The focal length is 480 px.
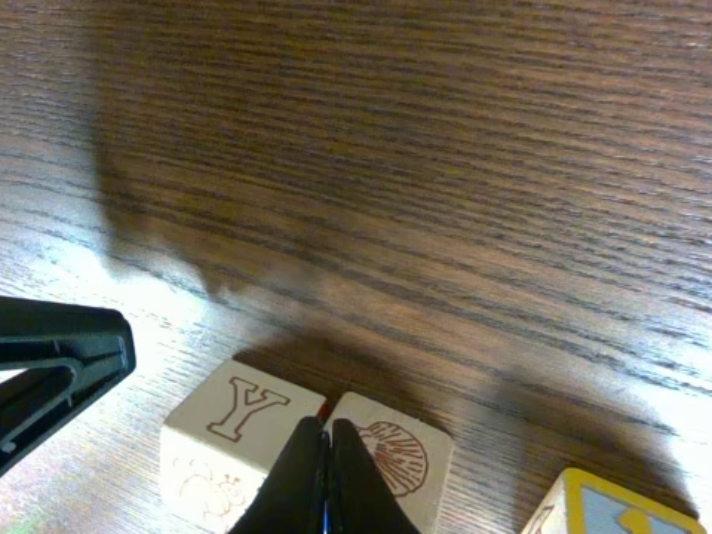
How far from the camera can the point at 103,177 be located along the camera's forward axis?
0.413ft

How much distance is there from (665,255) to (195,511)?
11.5 cm

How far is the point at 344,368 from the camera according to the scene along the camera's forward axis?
0.123 metres

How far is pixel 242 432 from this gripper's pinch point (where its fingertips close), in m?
0.024

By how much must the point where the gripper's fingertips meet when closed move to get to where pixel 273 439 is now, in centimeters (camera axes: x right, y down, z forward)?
(-1.2, 0.5, 1.4)

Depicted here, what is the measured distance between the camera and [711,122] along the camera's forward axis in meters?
0.082

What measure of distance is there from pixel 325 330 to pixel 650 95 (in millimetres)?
81

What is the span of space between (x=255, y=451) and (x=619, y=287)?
0.082 metres

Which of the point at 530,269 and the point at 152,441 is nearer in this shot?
the point at 530,269

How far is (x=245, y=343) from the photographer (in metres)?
0.131

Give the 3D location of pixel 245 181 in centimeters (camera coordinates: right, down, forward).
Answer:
(-2.6, -2.0, 11.3)

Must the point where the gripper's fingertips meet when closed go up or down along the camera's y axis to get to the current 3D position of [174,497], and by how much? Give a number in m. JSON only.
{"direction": "down", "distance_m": 0.022}

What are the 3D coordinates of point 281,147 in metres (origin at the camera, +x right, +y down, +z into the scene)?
(-0.017, -0.027, 0.107)

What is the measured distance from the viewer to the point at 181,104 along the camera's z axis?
11.1cm

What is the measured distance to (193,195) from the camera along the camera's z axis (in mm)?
119

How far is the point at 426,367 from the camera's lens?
0.378 feet

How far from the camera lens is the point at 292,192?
0.360ft

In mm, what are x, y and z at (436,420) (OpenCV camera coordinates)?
(20, 38, 120)

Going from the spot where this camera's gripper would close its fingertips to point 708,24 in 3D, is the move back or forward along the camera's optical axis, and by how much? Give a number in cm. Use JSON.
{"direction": "back", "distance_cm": 1.7}

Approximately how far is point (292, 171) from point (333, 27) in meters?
0.031

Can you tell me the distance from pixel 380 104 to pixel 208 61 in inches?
1.61

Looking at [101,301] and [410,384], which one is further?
[101,301]

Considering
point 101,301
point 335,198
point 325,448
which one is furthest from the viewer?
point 101,301

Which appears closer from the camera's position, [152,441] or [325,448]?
[325,448]

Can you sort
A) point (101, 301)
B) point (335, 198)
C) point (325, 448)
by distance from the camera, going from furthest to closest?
point (101, 301) > point (335, 198) > point (325, 448)

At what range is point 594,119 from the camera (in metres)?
0.087
